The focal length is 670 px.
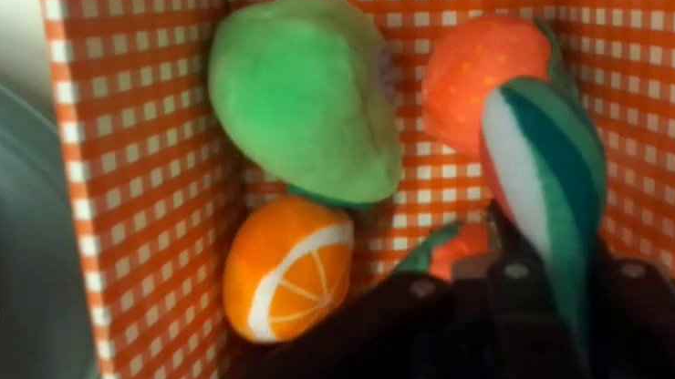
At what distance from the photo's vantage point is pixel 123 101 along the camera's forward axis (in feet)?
0.622

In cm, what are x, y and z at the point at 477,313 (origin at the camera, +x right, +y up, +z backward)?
(2.6, -2.3, -12.1)

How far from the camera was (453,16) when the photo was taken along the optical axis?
0.266 metres

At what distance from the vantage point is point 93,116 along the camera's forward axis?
6.90 inches

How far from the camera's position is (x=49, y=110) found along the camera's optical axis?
291 millimetres

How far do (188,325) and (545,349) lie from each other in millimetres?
167

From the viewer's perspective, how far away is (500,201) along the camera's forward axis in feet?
0.497

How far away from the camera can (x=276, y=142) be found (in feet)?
0.717

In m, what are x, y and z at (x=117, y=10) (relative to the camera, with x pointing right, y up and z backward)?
(-0.058, 0.048, -0.182)

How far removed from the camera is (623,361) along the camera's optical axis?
0.371 feet

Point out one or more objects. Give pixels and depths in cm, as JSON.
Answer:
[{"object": "green plush fruit", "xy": [297, 90], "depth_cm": 21.1}, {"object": "box", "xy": [138, 55], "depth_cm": 19.5}, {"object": "plushie", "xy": [553, 164], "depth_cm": 14.1}]

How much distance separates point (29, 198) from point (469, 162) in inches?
7.23

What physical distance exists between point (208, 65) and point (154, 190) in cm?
5.4

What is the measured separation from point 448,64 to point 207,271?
0.115 m

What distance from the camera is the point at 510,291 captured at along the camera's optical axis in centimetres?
11.8

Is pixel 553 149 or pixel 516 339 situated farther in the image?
pixel 553 149

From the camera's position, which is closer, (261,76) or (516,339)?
(516,339)

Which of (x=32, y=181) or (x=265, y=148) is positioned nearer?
(x=265, y=148)
